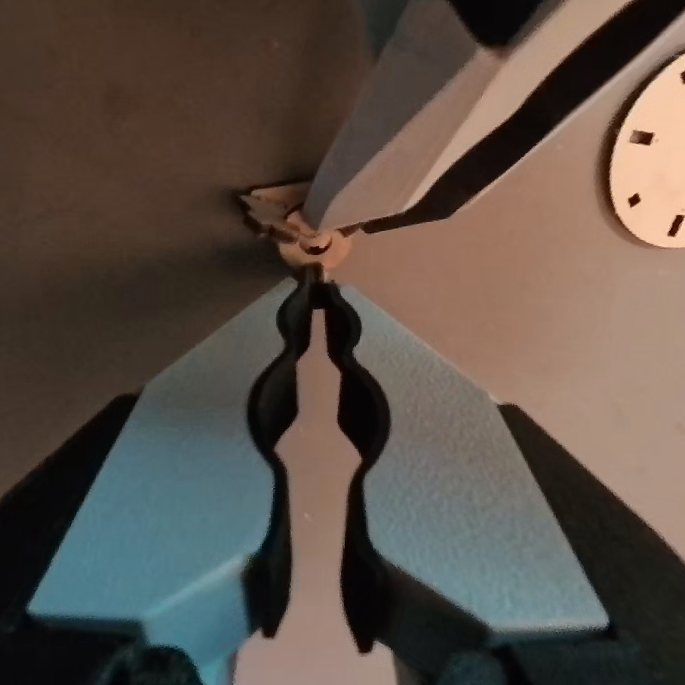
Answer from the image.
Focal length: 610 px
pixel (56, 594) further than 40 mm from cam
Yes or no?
yes
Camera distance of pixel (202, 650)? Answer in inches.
2.7 in or so.
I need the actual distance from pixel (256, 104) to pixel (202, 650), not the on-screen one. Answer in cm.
Somewhere around 11.2 cm.
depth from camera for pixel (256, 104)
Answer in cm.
Estimated at 13.7 cm.
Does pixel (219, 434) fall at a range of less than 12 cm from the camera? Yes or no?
yes
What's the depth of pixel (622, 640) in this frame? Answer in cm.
I'd estimate 6.4 cm.
